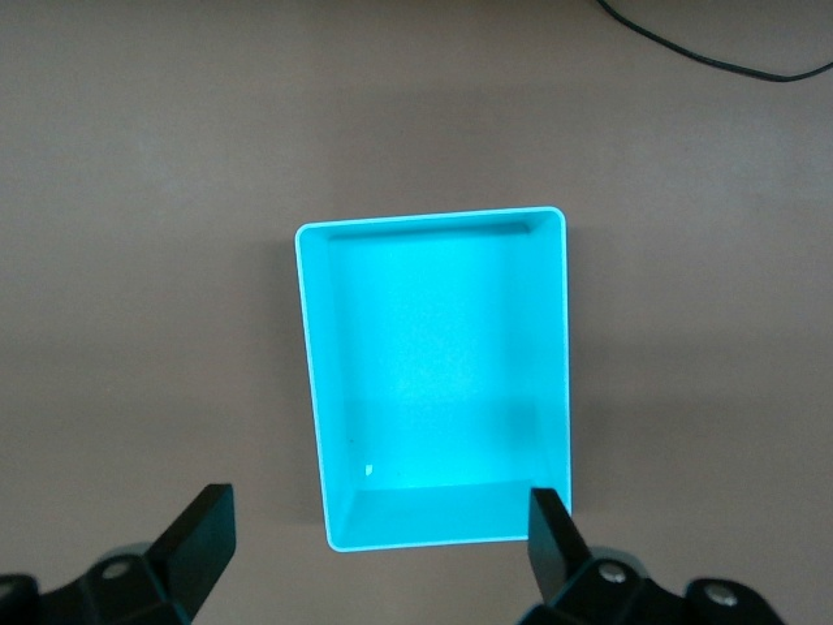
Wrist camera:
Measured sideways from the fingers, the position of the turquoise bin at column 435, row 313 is 1.3 inches right.
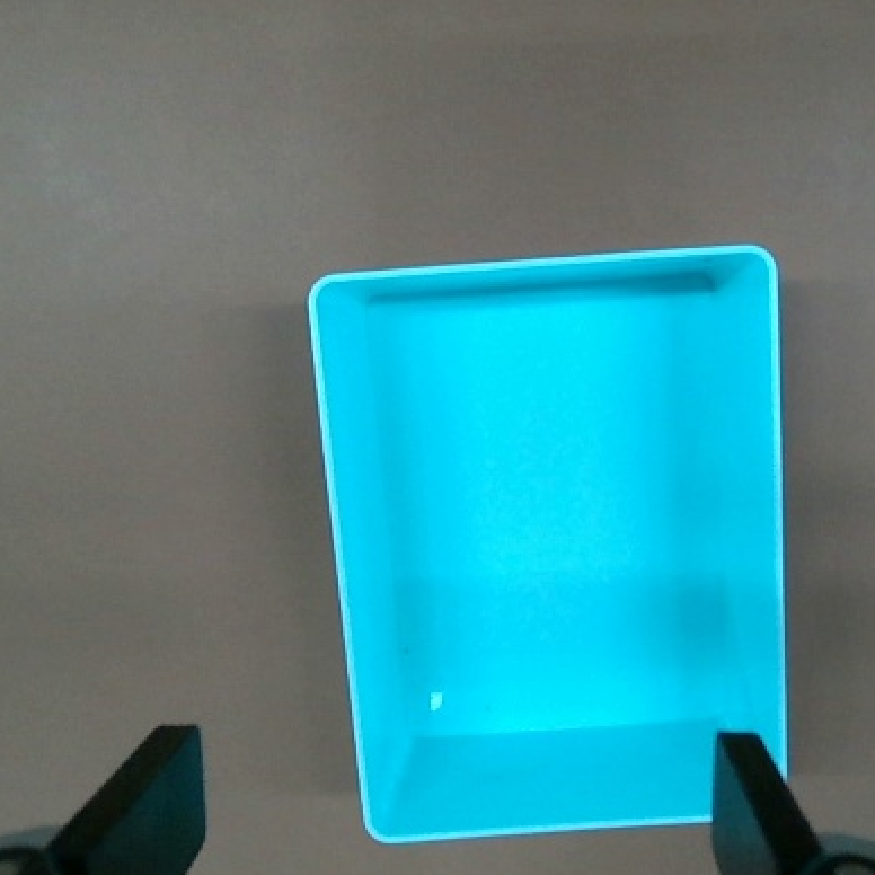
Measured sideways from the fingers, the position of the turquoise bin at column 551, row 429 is 1.3 inches right.
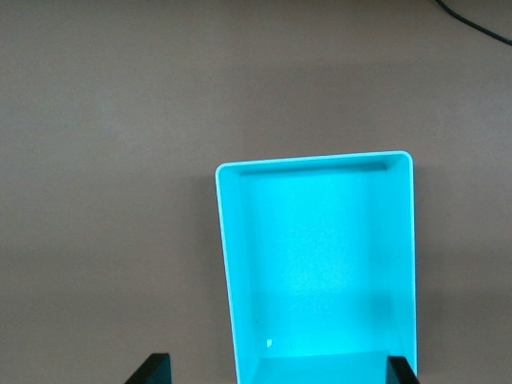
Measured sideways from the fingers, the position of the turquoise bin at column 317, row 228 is 1.3 inches right.
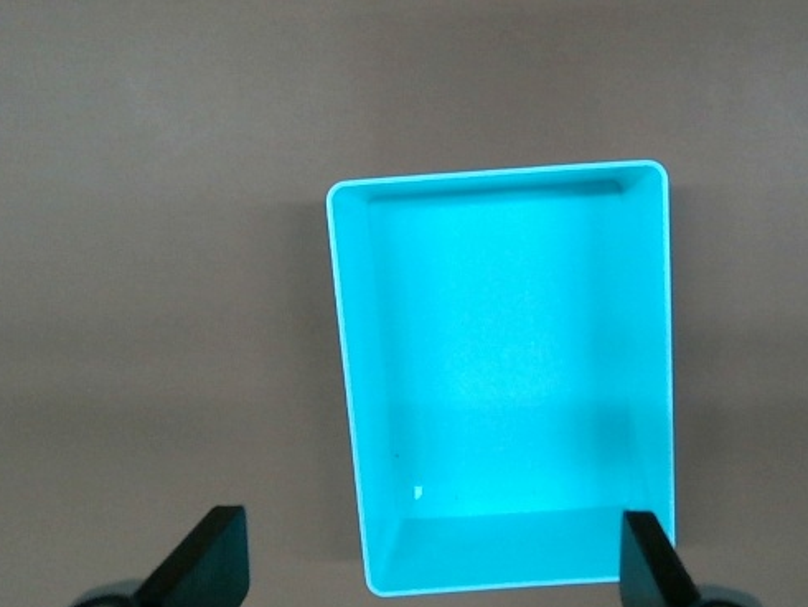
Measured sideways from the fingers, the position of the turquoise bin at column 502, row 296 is 1.3 inches right.
